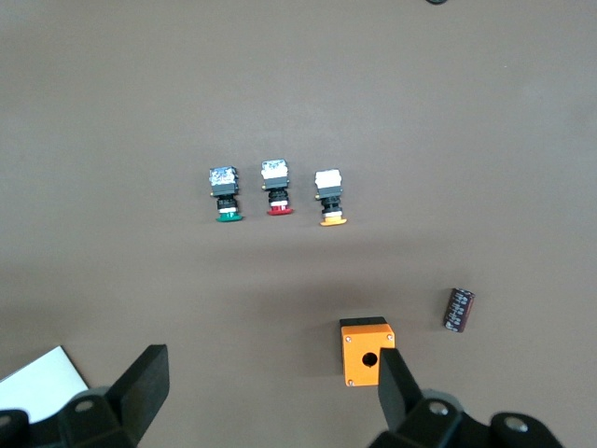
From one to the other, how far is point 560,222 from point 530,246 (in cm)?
5.7

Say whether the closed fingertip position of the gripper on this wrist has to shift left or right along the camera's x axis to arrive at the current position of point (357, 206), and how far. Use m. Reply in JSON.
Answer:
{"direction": "right", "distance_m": 0.097}

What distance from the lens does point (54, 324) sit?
0.58 meters

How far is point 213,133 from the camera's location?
54.0 cm

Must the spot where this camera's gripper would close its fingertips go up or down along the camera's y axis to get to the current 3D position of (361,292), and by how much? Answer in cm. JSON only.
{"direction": "down", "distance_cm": 4.5}

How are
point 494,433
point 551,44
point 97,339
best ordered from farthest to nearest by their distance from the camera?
1. point 97,339
2. point 551,44
3. point 494,433

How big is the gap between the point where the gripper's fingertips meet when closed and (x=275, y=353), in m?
0.44

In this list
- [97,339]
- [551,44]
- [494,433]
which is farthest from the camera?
[97,339]

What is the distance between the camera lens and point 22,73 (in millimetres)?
533

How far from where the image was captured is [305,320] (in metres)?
0.57

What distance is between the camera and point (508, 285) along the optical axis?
1.841 feet

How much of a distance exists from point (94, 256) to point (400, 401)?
57.2 cm

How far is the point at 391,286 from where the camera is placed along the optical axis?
0.56 m

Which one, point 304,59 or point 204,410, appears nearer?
point 304,59

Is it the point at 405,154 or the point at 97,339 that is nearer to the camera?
the point at 405,154

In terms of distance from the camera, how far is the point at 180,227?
557 mm

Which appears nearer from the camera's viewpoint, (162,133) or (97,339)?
(162,133)

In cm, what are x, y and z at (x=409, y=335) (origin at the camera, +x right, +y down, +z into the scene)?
(17.2, 17.5, 57.2)

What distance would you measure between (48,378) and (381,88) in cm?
65.3

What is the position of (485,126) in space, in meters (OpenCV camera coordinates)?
(0.275, -0.147, 0.534)

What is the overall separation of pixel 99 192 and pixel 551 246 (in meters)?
0.70

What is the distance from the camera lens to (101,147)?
0.54 meters

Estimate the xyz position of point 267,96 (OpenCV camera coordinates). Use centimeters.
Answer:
(-5.0, -19.0, 53.3)

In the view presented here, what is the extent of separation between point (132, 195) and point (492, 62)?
573 millimetres

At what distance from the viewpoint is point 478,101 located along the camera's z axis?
0.53 metres

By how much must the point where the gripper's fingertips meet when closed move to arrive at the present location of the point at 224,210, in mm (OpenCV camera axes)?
(-100, -81, 361)

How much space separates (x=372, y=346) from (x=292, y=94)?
38.3 centimetres
